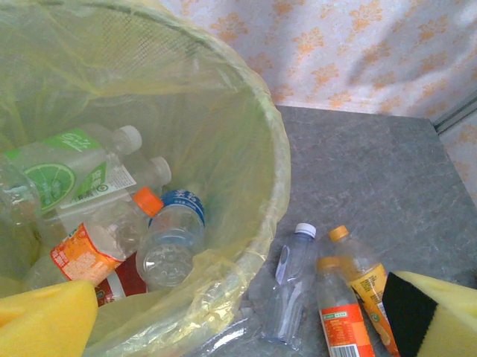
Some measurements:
Determine the axial distance between the fingertips and the bin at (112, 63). A rough figure will do. Around 9 inches
What is the depth gap between the gripper fingertips and the orange-label bottle at (346, 336), along the approach direction only? A rough figure will do. Around 8 inches
The orange-label bottle at (346, 336) - up or down from the gripper axis in the wrist image? Down
Relative to my gripper, is the orange-label bottle at (346, 336) on the left or the right? Right
Tell me how to nudge the arm so it's aiming right at the bin. A rough figure will do. Left: 5 inches / up: 2 inches
